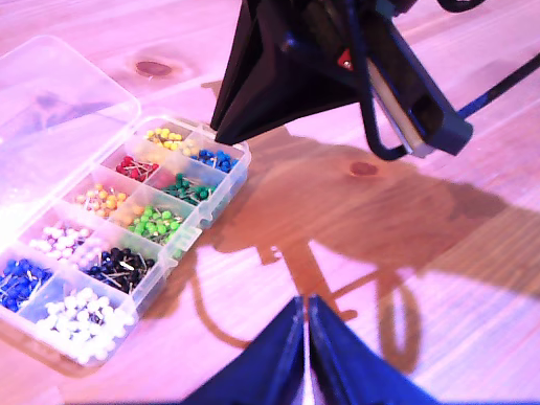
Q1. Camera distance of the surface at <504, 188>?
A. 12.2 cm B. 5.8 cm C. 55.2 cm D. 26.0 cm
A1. D

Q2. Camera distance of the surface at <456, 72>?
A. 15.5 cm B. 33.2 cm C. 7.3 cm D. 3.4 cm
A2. B

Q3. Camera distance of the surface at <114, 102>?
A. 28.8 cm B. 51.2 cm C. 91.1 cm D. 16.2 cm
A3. A

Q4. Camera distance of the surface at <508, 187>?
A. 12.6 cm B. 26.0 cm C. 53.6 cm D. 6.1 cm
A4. B

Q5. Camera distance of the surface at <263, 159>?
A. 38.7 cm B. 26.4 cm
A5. B

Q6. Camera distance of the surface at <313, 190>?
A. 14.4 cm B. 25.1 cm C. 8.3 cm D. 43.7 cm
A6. B

